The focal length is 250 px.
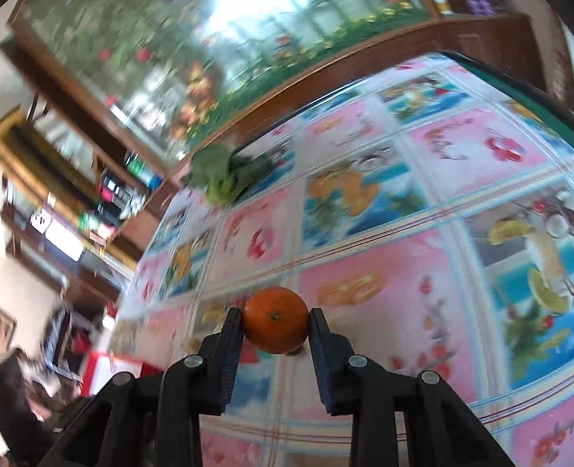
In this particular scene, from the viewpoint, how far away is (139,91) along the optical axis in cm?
103.5

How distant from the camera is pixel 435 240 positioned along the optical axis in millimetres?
159

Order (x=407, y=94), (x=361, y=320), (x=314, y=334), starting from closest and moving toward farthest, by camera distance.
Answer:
(x=314, y=334) < (x=361, y=320) < (x=407, y=94)

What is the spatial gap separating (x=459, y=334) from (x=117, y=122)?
1.69 meters

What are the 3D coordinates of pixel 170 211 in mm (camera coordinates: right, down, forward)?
(-315, -65, 616)

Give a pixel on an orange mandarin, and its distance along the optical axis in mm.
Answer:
[275, 312], 106 mm

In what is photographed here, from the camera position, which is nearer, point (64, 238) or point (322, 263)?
point (322, 263)

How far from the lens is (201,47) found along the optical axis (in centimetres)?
90.9

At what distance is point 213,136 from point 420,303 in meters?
1.28

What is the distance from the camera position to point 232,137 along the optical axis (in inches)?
46.77

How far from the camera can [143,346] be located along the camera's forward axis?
0.995 feet

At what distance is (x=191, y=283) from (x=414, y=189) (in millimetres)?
302

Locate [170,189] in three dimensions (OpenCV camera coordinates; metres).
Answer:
(-0.729, -0.284, 1.410)

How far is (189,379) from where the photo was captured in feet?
0.21

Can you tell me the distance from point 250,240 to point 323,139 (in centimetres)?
19.3

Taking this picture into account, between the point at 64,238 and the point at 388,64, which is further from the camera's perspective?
the point at 64,238

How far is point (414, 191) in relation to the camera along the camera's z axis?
0.20m

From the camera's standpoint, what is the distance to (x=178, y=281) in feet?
1.16
